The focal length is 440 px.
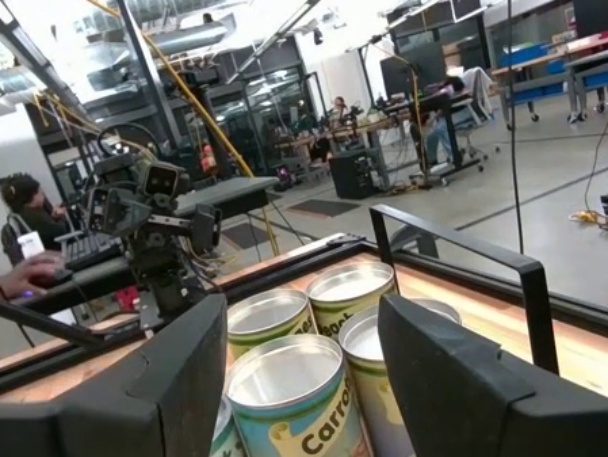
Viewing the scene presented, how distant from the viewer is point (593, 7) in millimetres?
2427

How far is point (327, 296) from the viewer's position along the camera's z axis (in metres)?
0.319

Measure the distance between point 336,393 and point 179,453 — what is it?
6.76 inches

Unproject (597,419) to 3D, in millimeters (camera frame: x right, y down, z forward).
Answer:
(31, 20, 48)

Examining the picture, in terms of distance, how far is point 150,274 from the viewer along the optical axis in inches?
28.23

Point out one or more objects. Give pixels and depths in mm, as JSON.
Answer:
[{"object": "person", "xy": [20, 198], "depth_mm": 3245}, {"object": "carrot-labelled can", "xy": [304, 393], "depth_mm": 211}]

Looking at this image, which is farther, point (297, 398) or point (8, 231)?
point (8, 231)

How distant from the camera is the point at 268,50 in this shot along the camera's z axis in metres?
5.072

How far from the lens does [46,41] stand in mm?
3906

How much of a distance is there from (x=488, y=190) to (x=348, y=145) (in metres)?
1.847

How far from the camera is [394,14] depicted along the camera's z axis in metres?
5.075

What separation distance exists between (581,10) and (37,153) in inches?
189.86

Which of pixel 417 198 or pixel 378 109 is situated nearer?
pixel 417 198

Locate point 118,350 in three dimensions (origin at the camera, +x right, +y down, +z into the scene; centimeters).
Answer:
(-30.3, 19.9, 68.8)

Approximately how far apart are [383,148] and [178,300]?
4497 millimetres

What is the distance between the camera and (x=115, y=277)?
3.304 feet

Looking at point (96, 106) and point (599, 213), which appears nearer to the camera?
point (599, 213)

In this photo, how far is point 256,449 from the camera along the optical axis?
0.224 metres
